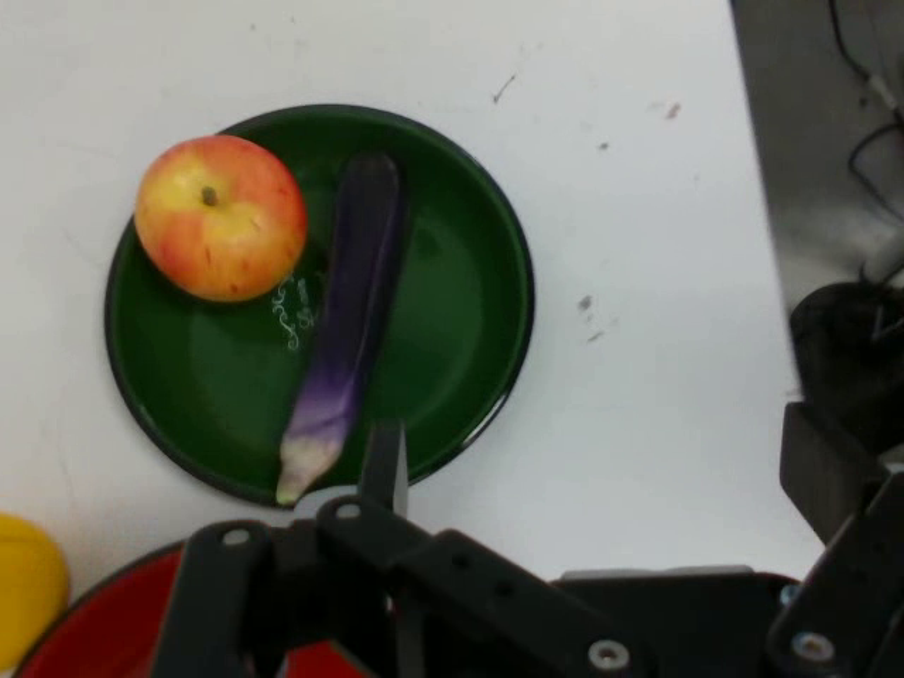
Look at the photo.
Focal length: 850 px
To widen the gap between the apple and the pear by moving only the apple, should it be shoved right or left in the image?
Right
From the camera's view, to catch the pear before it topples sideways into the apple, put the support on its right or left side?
Right
